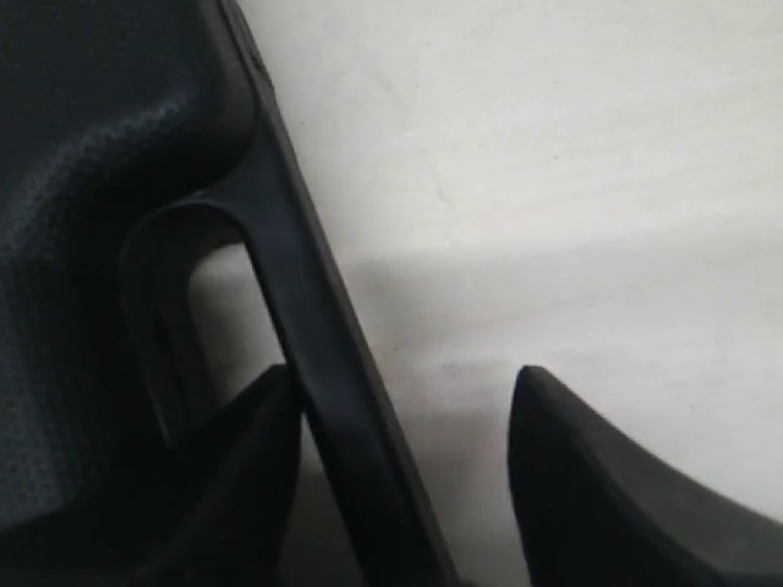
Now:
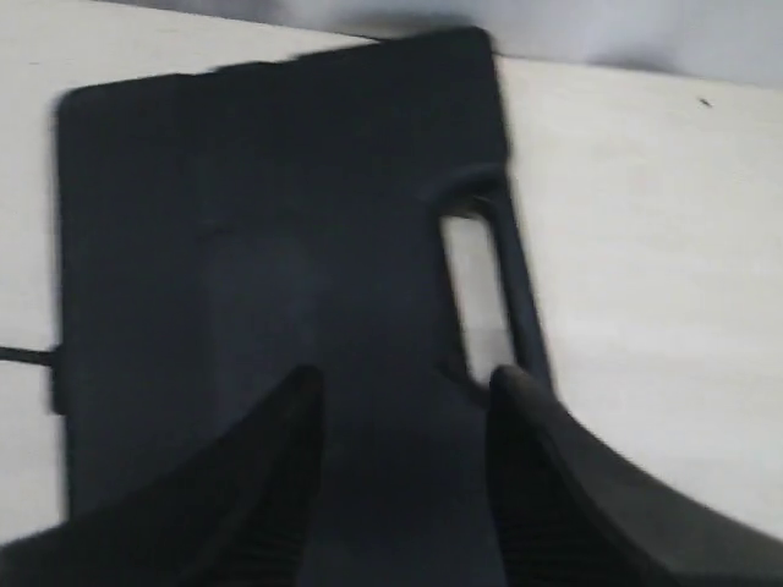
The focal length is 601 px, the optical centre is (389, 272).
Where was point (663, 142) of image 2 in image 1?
out of view
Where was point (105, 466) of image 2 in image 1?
out of view
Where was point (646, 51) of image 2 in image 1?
out of view
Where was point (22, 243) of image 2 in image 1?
out of view
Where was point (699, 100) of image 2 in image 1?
out of view
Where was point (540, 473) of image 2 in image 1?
on the gripper
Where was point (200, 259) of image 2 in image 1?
out of view
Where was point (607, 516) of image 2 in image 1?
on the gripper
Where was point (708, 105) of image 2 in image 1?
out of view
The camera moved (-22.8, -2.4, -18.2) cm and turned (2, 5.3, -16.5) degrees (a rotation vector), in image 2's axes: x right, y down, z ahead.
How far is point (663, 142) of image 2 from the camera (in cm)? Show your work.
In image 1: out of view, so can't triangulate
Depth ≈ 35.7 cm
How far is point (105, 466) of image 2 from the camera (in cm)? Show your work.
In image 1: out of view, so can't triangulate
Depth ≈ 28.0 cm
